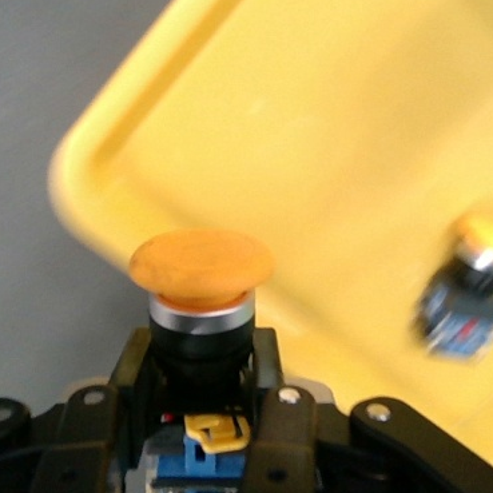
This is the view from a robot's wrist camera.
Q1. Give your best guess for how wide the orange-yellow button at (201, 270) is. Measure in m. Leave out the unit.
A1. 0.039

